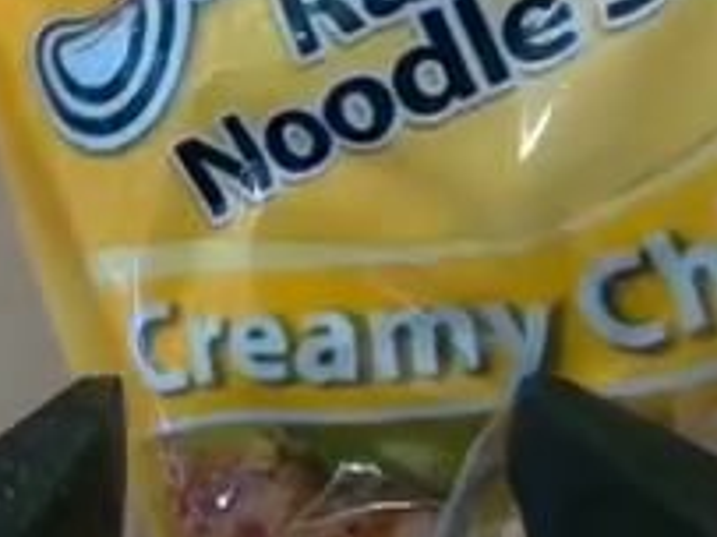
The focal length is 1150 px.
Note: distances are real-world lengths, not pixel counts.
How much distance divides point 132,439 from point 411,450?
31 mm

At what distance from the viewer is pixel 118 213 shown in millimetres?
114

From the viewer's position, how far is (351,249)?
103 millimetres

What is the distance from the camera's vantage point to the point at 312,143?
0.335ft

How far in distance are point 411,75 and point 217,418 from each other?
0.128 ft

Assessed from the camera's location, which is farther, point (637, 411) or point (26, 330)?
point (26, 330)

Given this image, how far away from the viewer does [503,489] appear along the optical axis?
0.350 feet

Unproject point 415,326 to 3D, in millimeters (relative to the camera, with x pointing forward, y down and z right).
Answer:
(103, 5, 5)

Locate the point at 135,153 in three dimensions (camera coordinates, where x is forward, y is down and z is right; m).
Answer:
(0.111, -0.011, -0.022)

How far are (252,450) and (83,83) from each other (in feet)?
0.13

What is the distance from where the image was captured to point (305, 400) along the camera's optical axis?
4.25 inches

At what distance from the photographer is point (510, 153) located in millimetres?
98

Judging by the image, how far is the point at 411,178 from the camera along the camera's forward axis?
10.0 centimetres

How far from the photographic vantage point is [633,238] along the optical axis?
98mm

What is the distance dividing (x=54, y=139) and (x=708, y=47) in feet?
0.21

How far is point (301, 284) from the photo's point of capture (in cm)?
10.5

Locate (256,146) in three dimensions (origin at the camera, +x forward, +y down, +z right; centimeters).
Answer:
(10.5, -1.1, -1.0)

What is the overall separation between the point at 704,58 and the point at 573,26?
0.034 ft

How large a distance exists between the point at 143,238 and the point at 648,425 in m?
0.05
